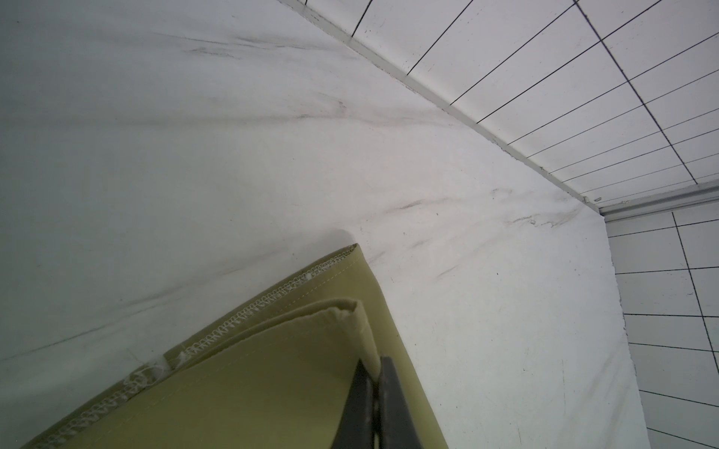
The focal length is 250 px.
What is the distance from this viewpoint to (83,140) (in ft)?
0.419

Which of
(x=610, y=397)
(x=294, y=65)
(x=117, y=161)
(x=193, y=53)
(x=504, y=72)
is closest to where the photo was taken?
(x=117, y=161)

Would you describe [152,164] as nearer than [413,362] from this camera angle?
Yes

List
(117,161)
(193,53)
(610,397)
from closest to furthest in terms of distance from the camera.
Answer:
1. (117,161)
2. (193,53)
3. (610,397)

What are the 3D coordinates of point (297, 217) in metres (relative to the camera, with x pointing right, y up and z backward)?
(-0.053, 0.006, -0.177)

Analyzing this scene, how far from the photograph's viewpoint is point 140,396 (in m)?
0.119

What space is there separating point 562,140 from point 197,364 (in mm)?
507

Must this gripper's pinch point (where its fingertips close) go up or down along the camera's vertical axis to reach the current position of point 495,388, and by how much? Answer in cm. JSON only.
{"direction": "down", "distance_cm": 9.7}

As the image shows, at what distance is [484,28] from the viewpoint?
0.877ft

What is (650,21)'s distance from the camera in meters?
0.249

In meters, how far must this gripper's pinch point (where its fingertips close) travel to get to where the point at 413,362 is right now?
0.125

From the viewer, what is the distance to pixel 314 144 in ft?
0.637

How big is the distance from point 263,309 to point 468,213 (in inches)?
8.54

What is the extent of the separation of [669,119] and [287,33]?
50.6 centimetres

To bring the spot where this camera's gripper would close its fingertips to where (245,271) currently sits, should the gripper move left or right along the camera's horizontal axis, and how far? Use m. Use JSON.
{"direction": "left", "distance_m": 0.077}

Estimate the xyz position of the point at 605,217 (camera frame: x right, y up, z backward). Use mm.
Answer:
(515, 18, -561)

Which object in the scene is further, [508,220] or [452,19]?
[508,220]

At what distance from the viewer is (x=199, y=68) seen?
16.2cm

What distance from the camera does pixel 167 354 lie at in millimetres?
128

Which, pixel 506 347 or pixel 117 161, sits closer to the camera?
pixel 117 161

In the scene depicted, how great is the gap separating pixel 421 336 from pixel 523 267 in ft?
0.576

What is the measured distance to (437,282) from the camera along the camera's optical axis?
0.764ft

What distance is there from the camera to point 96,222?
0.125 meters

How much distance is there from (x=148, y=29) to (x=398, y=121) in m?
0.187

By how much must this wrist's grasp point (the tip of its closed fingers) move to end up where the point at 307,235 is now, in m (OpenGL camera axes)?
(-0.046, 0.044, -0.084)

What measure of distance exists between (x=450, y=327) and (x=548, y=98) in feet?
1.014

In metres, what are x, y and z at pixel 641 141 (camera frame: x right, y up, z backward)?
(0.414, 0.123, -0.390)
